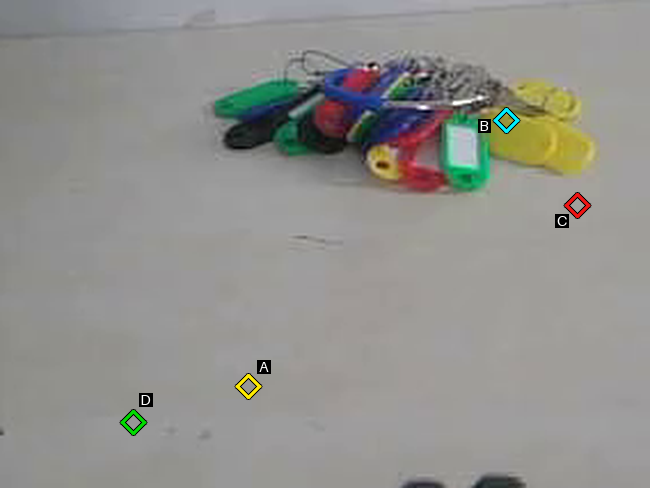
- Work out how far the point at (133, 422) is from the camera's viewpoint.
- 41.6 cm
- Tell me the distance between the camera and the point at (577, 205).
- 48.1 cm
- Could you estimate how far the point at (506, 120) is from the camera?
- 52.7 cm
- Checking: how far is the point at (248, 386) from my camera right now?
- 42.1 cm
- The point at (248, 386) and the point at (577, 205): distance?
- 16.5 cm
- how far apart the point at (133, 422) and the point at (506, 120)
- 22.5 cm
